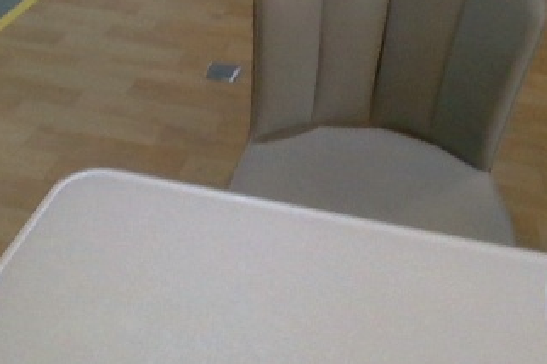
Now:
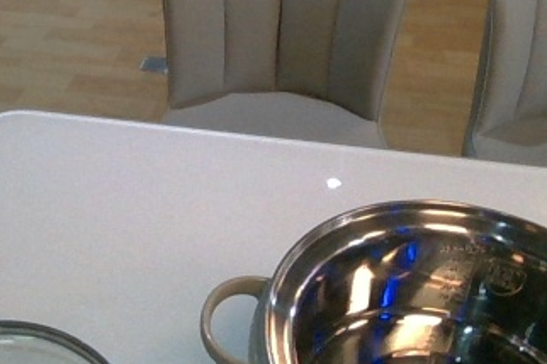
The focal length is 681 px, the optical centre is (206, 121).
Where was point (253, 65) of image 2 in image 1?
[347, 96]
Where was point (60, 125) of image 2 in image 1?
[152, 192]
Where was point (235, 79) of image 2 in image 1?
[325, 110]
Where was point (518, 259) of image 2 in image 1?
out of view
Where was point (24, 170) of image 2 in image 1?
[111, 257]
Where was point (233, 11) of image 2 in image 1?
[330, 35]
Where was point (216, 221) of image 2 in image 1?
[360, 354]
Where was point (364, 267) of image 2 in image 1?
out of view
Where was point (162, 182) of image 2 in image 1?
[284, 287]
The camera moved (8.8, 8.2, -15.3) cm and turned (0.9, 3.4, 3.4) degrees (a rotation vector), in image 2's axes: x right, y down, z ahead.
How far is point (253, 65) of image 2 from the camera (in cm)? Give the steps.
In image 1: (347, 96)
Lens distortion: small
Corrected for the turn = (347, 96) rotated by (-0.9, -3.4, -3.4) degrees = (304, 100)
Disparity in x = 304 - 253 = 51 px
Pixels from centre = 304 - 206 = 98 px
Depth = (focal length * move right - pixels from centre * move ahead) / disparity = (681 * 8.8 - 98 * (-15.3)) / 51 = (5992.8 - (-1499.4)) / 51 = 7492.2 / 51 = 146.9 cm
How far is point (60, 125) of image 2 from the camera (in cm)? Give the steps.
In image 1: (152, 192)
Lens distortion: small
Corrected for the turn = (152, 192) rotated by (-0.9, -3.4, -3.4) degrees = (116, 208)
Disparity in y = 208 - 125 = 83 px
Pixels from centre = 208 - 121 = 87 px
Depth = (focal length * move down - pixels from centre * move ahead) / disparity = (681 * 8.2 - 87 * (-15.3)) / 83 = (5584.2 - (-1331.1)) / 83 = 6915.3 / 83 = 83.3 cm
